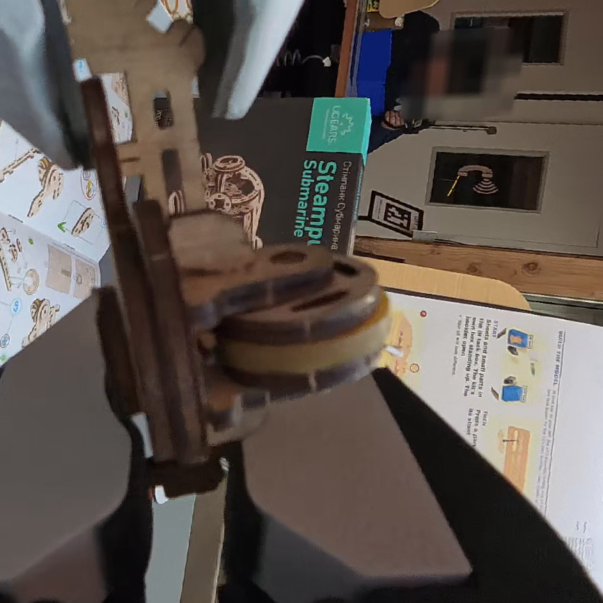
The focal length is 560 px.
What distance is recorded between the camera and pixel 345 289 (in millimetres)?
62

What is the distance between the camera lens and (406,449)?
0.275 ft

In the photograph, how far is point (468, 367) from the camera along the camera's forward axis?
22.98 inches

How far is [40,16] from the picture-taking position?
4.6cm

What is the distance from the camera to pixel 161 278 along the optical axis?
0.178 feet

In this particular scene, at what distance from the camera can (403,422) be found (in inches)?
3.49

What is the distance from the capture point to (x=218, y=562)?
9.262 ft

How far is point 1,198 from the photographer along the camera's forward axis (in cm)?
27.1

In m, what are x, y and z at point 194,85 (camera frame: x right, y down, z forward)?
(-0.015, -0.029, 0.075)

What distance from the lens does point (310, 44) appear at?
2.068m
